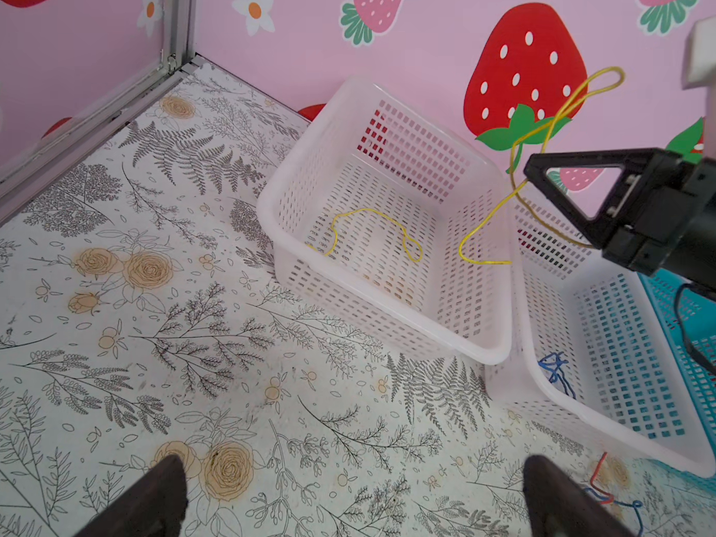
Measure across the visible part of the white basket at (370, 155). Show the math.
Actual size: about 26.8 cm
Edge pixels: (286, 156), (512, 305)
Apparent size = sqrt((512 - 286)^2 + (305 - 156)^2) = 271 px
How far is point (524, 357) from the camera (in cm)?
33.5
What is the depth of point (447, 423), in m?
0.38
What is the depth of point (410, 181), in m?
0.57
